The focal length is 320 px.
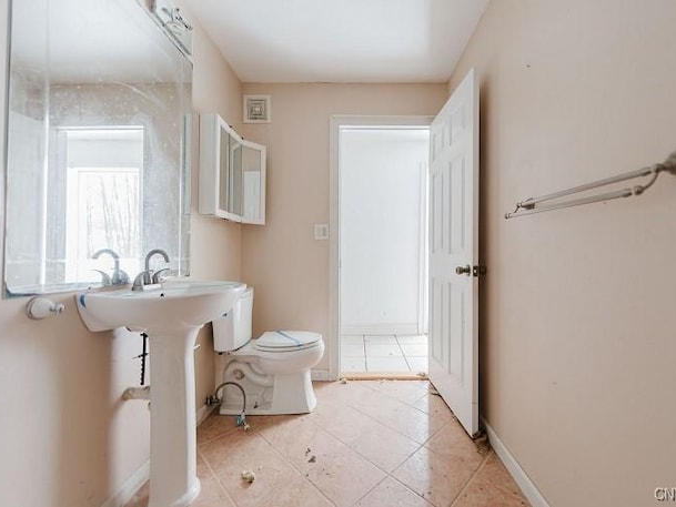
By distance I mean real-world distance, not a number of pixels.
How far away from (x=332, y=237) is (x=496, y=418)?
150 centimetres

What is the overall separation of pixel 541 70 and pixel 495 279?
910 mm

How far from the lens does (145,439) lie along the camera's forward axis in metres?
1.40

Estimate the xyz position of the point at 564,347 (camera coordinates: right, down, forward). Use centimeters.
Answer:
(77, 32, 106)

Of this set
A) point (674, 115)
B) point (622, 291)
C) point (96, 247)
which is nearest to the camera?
point (674, 115)

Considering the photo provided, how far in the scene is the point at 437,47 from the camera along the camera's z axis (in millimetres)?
1966

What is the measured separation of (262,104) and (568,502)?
2.72 m

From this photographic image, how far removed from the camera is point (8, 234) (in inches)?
33.9

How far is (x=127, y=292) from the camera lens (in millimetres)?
1225

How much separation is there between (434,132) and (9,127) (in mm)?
2106

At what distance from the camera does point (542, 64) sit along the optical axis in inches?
46.4

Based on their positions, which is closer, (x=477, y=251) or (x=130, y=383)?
(x=130, y=383)

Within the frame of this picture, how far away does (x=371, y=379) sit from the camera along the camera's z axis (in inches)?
94.0

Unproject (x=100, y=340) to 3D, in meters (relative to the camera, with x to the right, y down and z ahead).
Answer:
(-0.86, 0.31, 1.16)

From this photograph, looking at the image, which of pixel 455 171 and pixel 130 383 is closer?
pixel 130 383

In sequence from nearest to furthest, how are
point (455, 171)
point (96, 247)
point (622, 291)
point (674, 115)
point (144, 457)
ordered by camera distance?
1. point (674, 115)
2. point (622, 291)
3. point (96, 247)
4. point (144, 457)
5. point (455, 171)

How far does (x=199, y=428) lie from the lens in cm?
179

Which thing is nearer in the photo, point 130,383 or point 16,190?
point 16,190

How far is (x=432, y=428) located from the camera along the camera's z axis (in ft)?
5.73

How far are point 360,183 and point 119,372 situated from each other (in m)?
2.82

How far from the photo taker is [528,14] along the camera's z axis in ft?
4.14

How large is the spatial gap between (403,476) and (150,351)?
1183mm

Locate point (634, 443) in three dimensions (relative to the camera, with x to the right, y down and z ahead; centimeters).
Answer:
(75, 48, 79)
